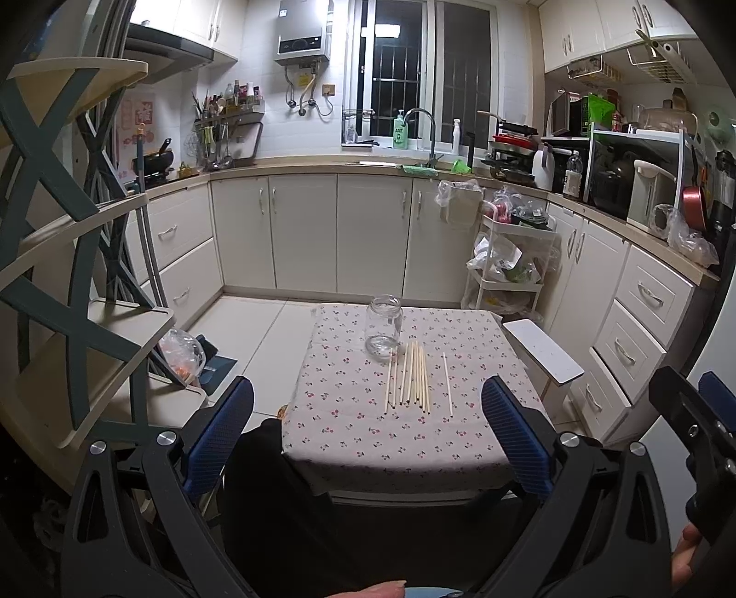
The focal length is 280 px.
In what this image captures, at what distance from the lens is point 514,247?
113.4 cm

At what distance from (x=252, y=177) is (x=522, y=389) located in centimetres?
150.6

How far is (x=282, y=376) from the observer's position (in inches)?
44.79

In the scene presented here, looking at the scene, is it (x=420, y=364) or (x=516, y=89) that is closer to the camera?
(x=420, y=364)

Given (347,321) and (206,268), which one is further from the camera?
(206,268)

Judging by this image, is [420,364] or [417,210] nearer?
[420,364]

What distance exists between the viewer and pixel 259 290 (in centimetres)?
168.6

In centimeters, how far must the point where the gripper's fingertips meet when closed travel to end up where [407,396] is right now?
44.3

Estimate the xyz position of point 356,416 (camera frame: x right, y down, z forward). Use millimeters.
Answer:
(-17, 215, 487)

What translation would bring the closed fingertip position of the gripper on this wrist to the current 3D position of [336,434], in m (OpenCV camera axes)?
(-0.051, 0.199, 0.317)

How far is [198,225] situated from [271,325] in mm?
698

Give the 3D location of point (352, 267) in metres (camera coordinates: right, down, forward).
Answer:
(-0.077, -0.175, 1.558)

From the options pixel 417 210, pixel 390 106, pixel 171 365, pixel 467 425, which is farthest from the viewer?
pixel 390 106

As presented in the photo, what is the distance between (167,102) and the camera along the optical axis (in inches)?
49.32

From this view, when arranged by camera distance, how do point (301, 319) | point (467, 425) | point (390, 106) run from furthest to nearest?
point (390, 106), point (301, 319), point (467, 425)

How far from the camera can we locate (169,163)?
46.33 inches

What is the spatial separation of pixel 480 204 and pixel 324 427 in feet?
3.871

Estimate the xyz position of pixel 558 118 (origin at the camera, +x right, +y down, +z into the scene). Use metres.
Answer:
(1.209, -1.135, 1.193)

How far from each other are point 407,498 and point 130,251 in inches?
52.79

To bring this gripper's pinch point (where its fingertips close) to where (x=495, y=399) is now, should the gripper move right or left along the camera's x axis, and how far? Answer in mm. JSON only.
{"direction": "right", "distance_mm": 51}

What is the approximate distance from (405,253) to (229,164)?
1.326 metres

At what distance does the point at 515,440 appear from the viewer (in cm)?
7.7

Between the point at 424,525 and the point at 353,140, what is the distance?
2.090 m

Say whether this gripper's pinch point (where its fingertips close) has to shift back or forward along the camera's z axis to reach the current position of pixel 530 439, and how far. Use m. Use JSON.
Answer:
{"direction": "back", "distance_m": 0.062}

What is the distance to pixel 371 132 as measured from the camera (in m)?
1.755

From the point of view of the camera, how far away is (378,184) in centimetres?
131.8

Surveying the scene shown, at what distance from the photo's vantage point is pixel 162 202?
99.0 centimetres
